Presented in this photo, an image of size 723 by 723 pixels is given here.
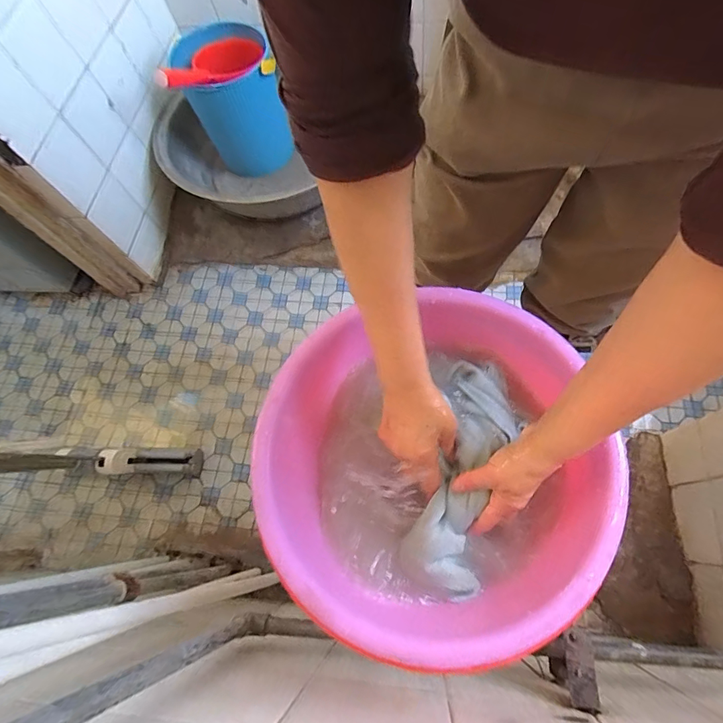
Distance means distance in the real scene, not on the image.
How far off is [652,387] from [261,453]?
348mm

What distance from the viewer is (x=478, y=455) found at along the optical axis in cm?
43.9

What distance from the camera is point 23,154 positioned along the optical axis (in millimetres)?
899

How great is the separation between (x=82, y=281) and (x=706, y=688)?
5.612 feet

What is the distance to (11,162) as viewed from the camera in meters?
0.911

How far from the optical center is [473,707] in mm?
418

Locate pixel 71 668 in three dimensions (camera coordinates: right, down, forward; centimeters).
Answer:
(-28.9, 31.0, 44.4)

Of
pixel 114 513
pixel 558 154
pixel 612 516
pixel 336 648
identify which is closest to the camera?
pixel 612 516

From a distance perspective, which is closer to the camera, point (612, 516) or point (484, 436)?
point (612, 516)

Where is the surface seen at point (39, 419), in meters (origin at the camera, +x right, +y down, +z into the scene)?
(-0.854, 0.152, 1.179)

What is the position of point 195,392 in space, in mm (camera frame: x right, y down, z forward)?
(-448, 83, 1166)

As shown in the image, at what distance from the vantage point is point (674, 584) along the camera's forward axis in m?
0.800

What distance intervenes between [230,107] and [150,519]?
1060 mm

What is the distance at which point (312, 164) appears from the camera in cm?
30.8

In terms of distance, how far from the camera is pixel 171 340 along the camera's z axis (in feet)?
4.102

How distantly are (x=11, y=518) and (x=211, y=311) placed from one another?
2.283ft

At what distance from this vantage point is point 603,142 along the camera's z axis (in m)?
0.362

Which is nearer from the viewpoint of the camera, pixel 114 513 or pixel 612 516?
pixel 612 516

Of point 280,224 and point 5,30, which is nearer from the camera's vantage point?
point 5,30

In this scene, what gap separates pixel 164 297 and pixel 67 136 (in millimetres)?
455

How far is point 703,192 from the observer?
0.217 meters

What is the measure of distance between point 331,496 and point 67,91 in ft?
3.630

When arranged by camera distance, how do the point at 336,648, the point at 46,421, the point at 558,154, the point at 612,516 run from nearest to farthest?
the point at 612,516 → the point at 558,154 → the point at 336,648 → the point at 46,421
